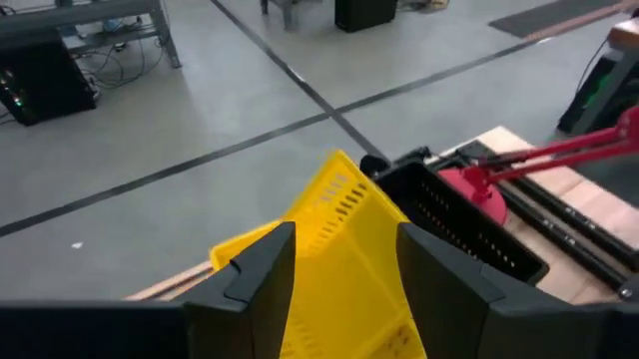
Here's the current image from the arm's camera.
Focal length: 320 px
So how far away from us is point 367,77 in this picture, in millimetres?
Point 367,77 sits about 2427 millimetres away.
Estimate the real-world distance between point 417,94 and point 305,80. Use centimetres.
approx 83.3 centimetres
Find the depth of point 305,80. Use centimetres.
I'd estimate 243.9 centimetres.
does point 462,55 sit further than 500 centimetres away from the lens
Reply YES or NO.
NO
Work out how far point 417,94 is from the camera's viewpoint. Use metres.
The depth is 2.241 metres.
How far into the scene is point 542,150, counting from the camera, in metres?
0.411 metres or so.
